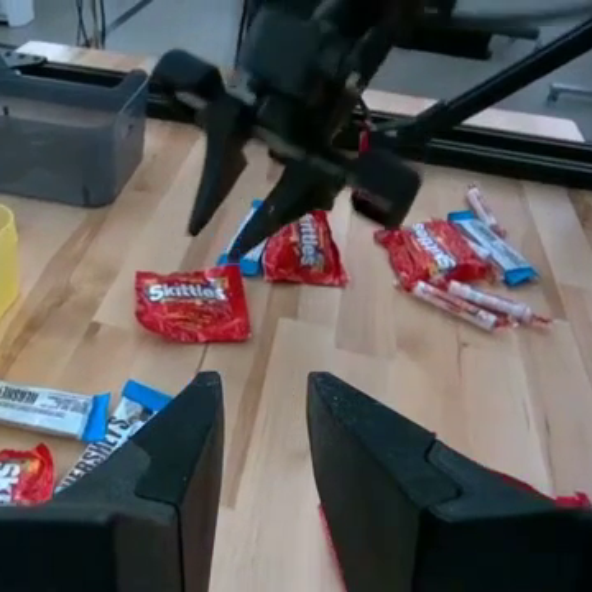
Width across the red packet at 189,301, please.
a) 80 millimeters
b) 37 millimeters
a
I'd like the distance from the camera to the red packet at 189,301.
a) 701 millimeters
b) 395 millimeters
b
